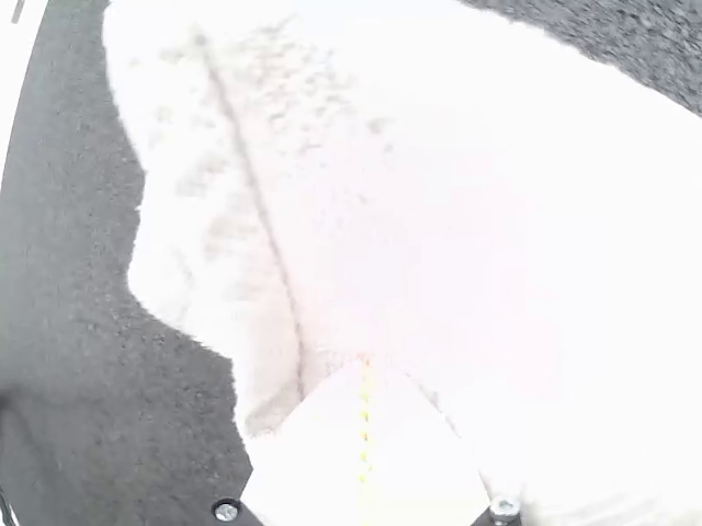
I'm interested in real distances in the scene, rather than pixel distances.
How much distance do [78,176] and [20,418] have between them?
0.20 metres

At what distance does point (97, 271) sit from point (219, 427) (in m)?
0.11

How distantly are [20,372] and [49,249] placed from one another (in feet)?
0.37

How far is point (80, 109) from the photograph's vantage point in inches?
10.73

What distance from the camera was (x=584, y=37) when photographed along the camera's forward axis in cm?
11.3

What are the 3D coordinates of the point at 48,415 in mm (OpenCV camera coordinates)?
(-189, 86, 314)

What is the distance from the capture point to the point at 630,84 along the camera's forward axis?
108 millimetres

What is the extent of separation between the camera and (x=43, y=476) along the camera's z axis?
0.34m

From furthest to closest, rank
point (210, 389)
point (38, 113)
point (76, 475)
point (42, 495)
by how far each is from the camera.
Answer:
point (42, 495)
point (38, 113)
point (76, 475)
point (210, 389)

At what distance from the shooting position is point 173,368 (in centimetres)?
21.3

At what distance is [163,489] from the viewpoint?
0.23m

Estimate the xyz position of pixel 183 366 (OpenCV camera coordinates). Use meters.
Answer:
(-0.063, 0.033, 0.209)

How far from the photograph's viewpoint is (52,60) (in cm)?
31.2

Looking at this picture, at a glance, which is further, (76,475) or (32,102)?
(32,102)

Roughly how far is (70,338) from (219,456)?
0.13m

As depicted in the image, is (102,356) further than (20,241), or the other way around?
(20,241)

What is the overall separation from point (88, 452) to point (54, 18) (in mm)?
275

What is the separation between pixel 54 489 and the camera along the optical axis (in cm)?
32.3

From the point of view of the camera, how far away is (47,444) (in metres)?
0.32

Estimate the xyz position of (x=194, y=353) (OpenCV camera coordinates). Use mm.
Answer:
(-57, 28, 204)

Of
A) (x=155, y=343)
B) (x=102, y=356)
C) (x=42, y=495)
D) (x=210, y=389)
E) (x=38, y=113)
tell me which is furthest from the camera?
(x=42, y=495)

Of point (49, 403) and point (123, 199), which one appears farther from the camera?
point (49, 403)

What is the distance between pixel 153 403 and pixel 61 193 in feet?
0.45
